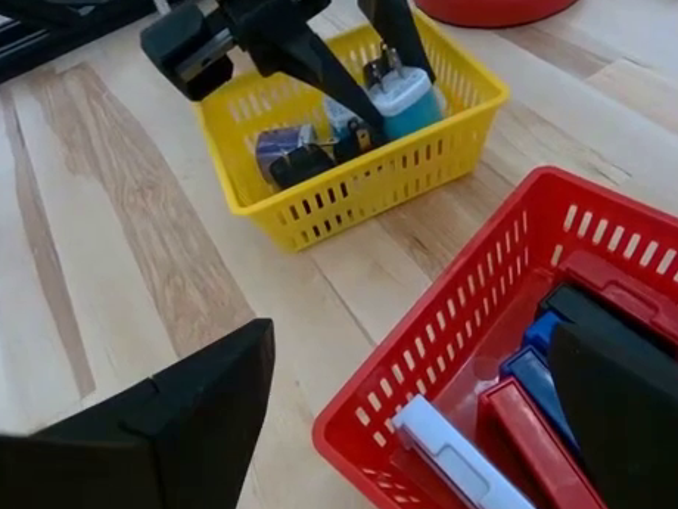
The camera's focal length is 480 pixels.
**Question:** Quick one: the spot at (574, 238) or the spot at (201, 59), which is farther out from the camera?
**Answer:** spot at (201, 59)

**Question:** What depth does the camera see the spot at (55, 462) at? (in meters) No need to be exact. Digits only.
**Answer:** 0.04

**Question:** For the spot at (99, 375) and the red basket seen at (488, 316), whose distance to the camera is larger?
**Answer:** spot at (99, 375)

